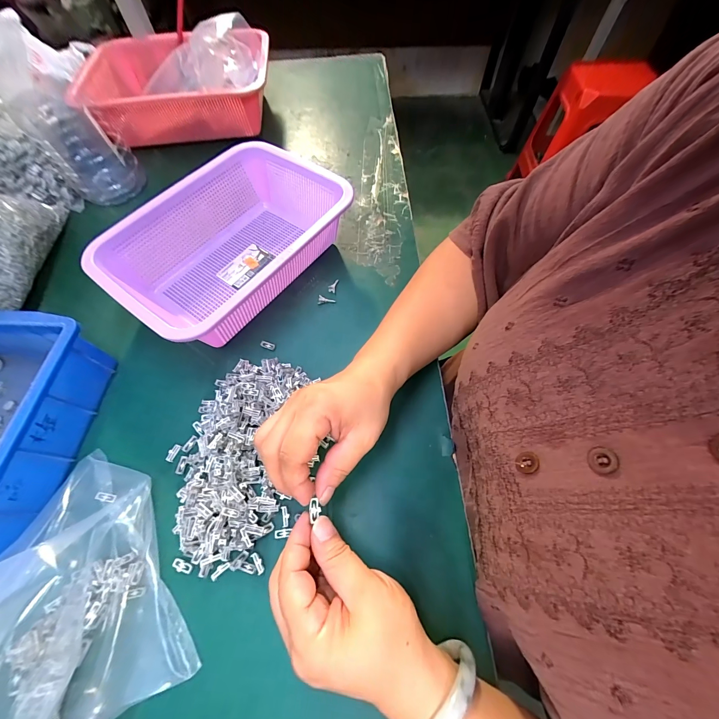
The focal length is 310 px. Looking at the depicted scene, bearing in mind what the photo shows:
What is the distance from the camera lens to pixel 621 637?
13.1cm

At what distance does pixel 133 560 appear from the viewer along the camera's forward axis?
25.9 centimetres

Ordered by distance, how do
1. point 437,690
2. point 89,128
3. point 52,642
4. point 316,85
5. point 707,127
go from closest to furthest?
point 707,127 < point 437,690 < point 52,642 < point 89,128 < point 316,85

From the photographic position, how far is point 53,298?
395 mm

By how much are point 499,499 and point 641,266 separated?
0.502 feet

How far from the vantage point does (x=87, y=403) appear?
0.312 metres

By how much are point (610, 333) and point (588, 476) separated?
0.077m

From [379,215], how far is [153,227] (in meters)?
0.288

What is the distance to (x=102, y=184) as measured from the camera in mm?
465

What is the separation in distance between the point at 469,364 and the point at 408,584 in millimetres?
183

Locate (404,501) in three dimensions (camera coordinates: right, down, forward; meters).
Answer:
(0.040, 0.127, 0.276)

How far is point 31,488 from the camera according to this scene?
0.874 feet

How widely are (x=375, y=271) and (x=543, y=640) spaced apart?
0.359 m

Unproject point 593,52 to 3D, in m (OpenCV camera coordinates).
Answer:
(1.144, -1.500, 1.511)

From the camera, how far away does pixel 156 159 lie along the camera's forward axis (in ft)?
1.689

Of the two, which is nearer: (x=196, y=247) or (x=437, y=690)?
(x=437, y=690)

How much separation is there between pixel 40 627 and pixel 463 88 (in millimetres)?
2897

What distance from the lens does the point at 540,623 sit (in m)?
0.160

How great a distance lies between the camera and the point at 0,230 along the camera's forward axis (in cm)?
35.2

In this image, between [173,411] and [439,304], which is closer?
[439,304]

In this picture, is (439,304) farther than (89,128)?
No

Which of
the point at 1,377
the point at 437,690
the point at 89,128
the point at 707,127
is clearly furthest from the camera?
the point at 89,128

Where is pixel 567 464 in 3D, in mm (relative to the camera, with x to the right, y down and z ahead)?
(113, 57, 168)
